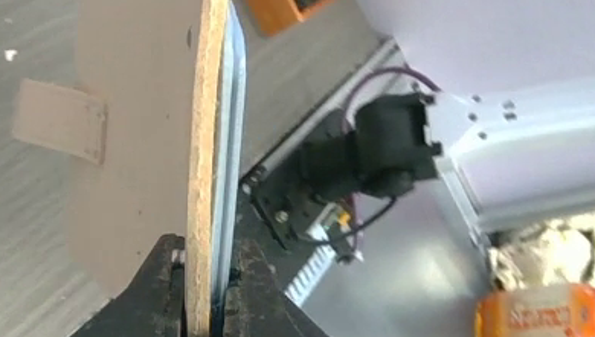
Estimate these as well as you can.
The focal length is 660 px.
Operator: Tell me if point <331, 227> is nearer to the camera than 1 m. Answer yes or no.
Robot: Yes.
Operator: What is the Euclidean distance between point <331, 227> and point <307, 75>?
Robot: 0.176 m.
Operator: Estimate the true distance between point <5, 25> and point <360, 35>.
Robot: 0.508 m.
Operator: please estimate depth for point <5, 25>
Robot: 0.460 m.
